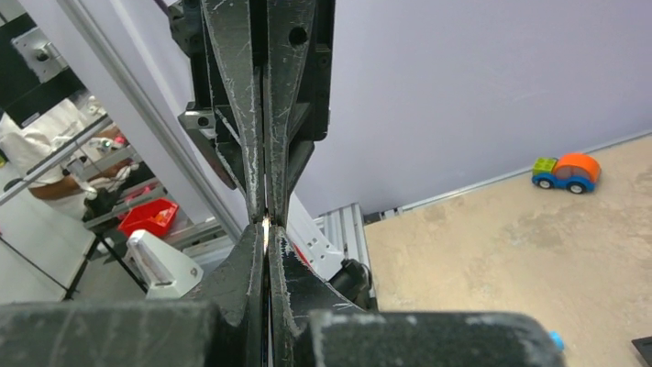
**Find the real distance, not the image one, between the key at (267, 223) and the toy car at (567, 172). In mm, please. A rough figure will do. Just the number.**
764

**Give me the depth of the toy car. In mm, please. A rough figure will do. Just the number.**
697

**What's the actual width across the toy car? In mm, please. A rough figure will do. Just the number.**
63

**In this picture, how far from the camera is the key? In mm, please. A rough figure will do. Just the number.**
145

